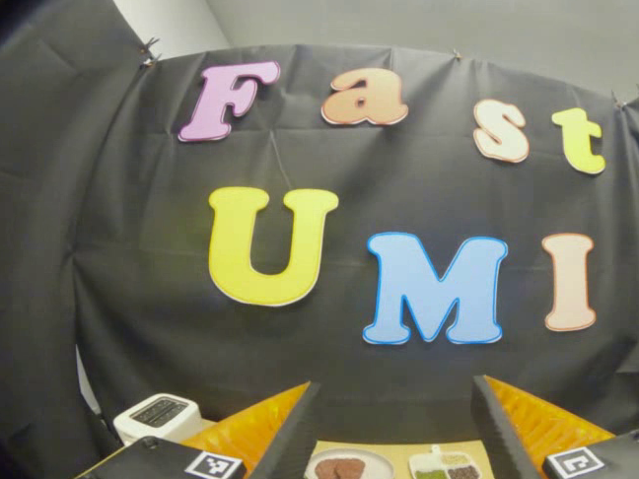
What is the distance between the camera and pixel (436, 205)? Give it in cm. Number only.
76.5
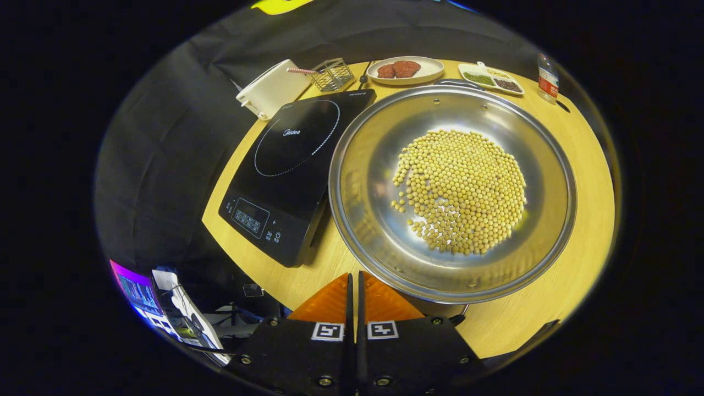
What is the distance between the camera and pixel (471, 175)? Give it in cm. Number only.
17.4
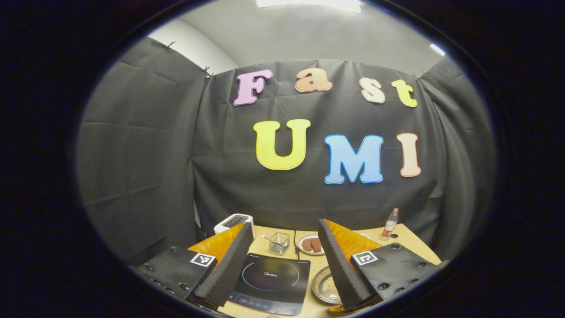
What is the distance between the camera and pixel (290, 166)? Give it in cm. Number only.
81.2
